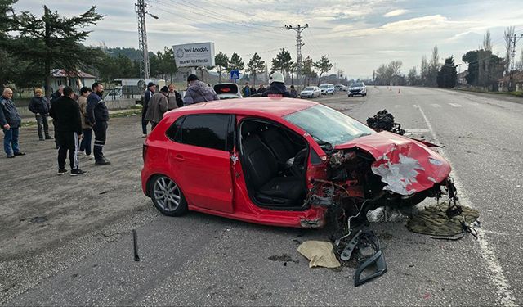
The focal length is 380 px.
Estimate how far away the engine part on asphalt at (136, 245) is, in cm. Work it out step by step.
Edge pixels: (135, 229), (137, 261)
Physical size ≈ 33.8 cm
Size in pixels = √((137 − 135)² + (261 − 229)²) = 32 px
Distance = focal length × physical size / size in pixels = 380 × 33.8 / 32 = 401.4 cm
